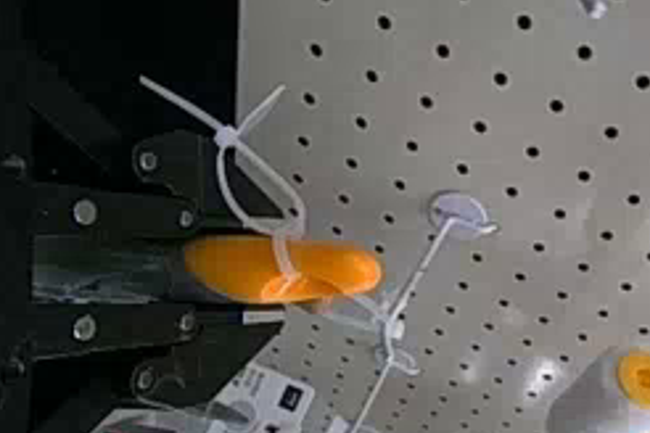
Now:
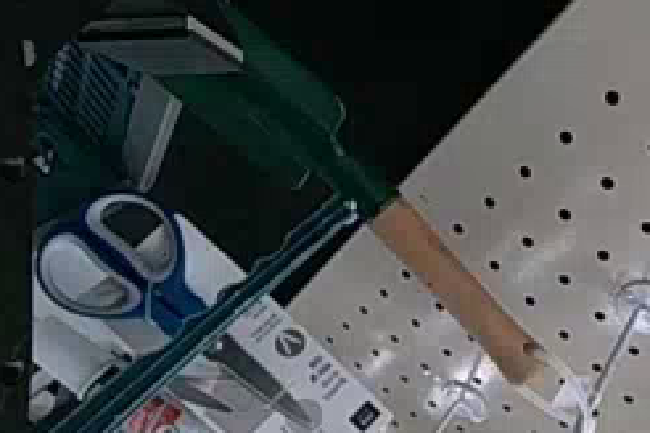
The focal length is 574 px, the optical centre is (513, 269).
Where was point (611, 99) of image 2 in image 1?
[318, 51]
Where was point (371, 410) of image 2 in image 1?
[294, 391]
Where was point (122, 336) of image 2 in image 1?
hidden
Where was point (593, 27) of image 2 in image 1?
out of view
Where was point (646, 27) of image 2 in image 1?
out of view
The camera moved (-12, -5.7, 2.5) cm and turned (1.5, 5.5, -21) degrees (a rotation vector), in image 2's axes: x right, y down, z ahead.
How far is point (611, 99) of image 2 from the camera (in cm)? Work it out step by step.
Match in image 1: (318, 51)
Lens distortion: small
Corrected for the turn = (318, 51) rotated by (-1.5, -5.5, 21) degrees = (350, -5)
Shift in x = 350 - 611 = -261 px
Pixels from centre = 350 - 513 = -163 px
Depth = (focal length * move right - pixels from centre * move ahead) / shift = (574 * (-12) - (-163) * 2.5) / (-261) = (-6888 - (-407.5)) / (-261) = -6480.5 / (-261) = 24.8 cm
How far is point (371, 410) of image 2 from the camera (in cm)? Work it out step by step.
Match in image 1: (294, 391)
Lens distortion: small
Corrected for the turn = (294, 391) rotated by (-1.5, -5.5, 21) degrees = (194, 311)
Shift in x = 194 - 371 = -177 px
Pixels from centre = 194 - 513 = -319 px
Depth = (focal length * move right - pixels from centre * move ahead) / shift = (574 * (-12) - (-319) * 2.5) / (-177) = (-6888 - (-797.5)) / (-177) = -6090.5 / (-177) = 34.4 cm
